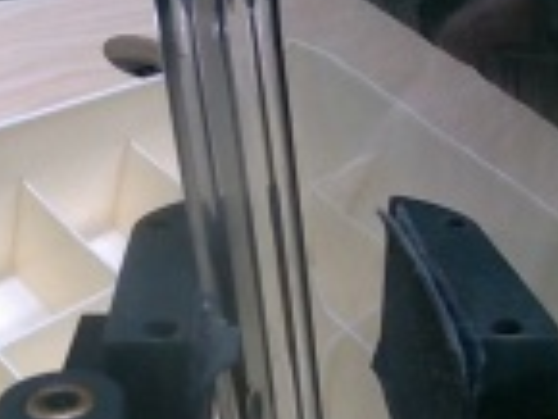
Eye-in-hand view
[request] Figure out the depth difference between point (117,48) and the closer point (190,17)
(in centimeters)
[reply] About 44.2 cm
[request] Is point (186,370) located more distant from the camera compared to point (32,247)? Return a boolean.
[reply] False
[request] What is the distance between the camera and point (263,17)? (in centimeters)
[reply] About 8.0 cm
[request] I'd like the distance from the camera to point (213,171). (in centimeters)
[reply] About 8.1 cm
